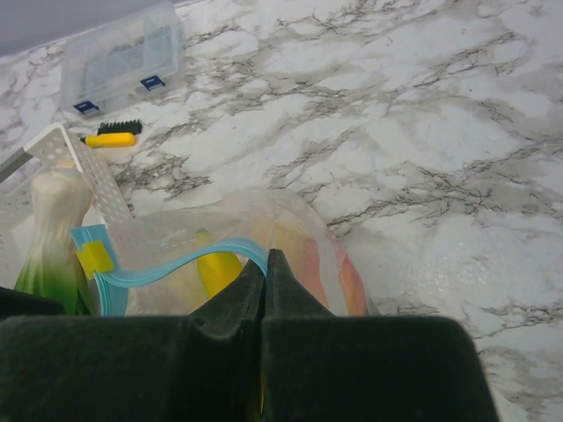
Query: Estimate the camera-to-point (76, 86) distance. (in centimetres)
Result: 51.9 centimeters.
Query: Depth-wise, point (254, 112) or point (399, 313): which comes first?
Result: Point (399, 313).
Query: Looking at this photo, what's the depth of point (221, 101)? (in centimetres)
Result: 49.3 centimeters.
